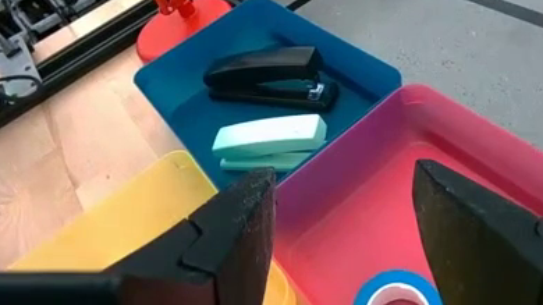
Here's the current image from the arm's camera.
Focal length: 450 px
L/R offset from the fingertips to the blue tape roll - 56 millimeters to the right.
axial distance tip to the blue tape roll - 152 millimeters.
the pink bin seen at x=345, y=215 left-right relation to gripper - Right.
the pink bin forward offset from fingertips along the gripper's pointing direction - 233 millimeters.
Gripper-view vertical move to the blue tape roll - Down.
